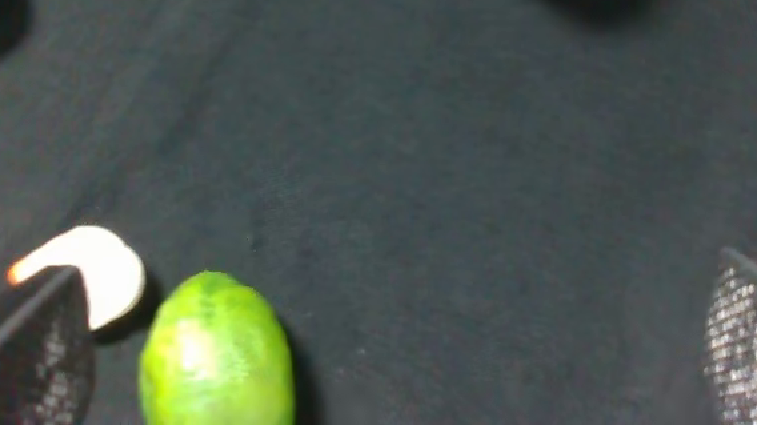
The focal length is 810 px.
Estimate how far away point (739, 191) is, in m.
0.42
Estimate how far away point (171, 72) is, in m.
0.41
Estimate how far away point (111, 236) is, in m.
0.37
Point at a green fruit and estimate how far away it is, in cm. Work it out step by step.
Pixel: (215, 359)
Edges: (144, 348), (288, 348)
Size in the image = 288 - 144 = 144 px
Physical size ≈ 5.9 cm
Distance from the camera = focal length * physical size / size in the image = 810 * 5.9 / 144 = 33.2 cm
